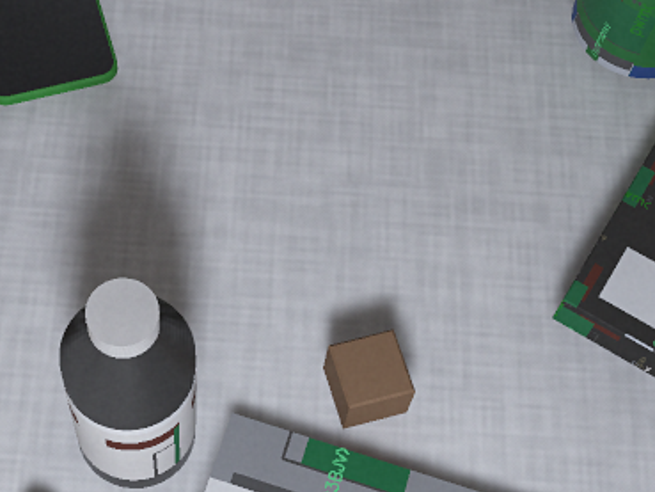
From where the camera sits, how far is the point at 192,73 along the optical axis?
0.787m

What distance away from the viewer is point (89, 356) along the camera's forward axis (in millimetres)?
571

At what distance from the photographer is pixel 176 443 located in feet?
2.112

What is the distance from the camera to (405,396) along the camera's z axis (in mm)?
683

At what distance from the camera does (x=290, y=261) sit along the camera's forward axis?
0.741 metres

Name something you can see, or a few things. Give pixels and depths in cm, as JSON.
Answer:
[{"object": "cube", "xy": [368, 379], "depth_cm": 68.0}]

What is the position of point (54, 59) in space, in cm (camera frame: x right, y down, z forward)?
(-15.5, -10.6, 77.4)

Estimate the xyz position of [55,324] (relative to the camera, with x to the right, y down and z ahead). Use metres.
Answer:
(-0.142, 0.041, 0.714)

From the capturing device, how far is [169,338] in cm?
58.0

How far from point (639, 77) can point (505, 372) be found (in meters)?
0.200

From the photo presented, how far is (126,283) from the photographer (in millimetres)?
560

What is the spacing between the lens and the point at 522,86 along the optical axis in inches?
31.57
